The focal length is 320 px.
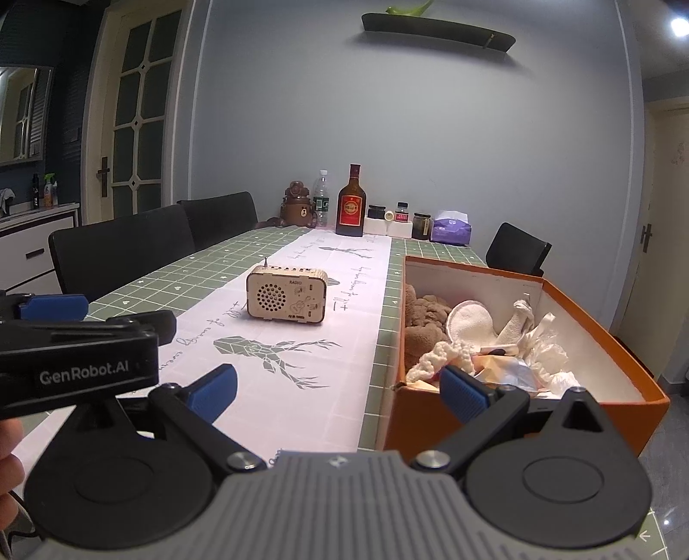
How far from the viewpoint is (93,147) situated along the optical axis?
1396 mm

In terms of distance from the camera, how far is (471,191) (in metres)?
1.158

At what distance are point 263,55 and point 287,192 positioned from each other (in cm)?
65.1

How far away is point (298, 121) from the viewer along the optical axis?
46.27 inches

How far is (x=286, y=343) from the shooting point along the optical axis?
0.411 meters

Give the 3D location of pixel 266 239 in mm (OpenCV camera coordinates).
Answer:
(-224, -155, 966)

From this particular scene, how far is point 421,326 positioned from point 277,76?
4.093ft

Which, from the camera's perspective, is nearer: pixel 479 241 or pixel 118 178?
pixel 479 241

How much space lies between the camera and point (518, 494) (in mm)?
42

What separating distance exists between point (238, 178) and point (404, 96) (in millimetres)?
766

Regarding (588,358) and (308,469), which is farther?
(588,358)

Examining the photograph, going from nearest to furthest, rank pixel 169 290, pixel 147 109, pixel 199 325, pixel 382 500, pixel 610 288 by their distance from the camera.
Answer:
pixel 382 500, pixel 199 325, pixel 169 290, pixel 610 288, pixel 147 109

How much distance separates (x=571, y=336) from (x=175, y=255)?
79.6 cm

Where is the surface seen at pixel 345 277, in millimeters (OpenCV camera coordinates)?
(12, -28, 687)

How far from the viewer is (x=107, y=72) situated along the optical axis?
4.117 ft

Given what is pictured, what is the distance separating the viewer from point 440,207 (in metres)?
1.200

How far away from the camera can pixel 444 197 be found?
3.890ft

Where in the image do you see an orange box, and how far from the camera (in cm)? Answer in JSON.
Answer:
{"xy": [612, 345], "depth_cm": 22.0}

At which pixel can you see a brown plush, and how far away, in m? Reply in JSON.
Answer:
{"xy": [424, 321], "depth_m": 0.374}
